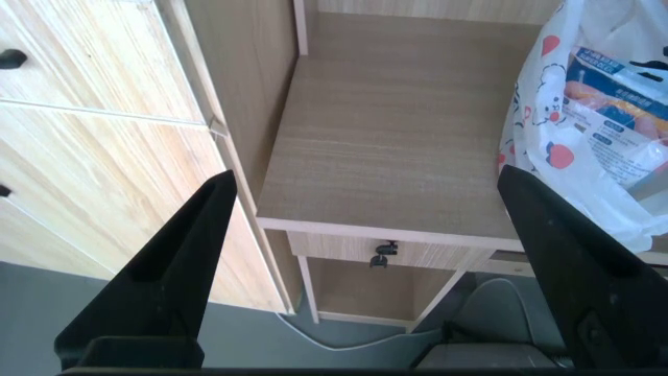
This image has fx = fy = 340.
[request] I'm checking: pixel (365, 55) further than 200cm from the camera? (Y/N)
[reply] N
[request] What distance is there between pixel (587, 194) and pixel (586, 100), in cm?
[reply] 9.8
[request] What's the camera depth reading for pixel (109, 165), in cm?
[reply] 45.7
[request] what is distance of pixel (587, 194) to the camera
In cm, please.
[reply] 35.8
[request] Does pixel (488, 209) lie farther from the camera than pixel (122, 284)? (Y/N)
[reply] Y
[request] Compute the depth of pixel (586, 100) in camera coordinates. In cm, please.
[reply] 35.8
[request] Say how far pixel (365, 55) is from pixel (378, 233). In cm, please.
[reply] 34.5
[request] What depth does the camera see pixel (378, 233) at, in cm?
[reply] 42.4
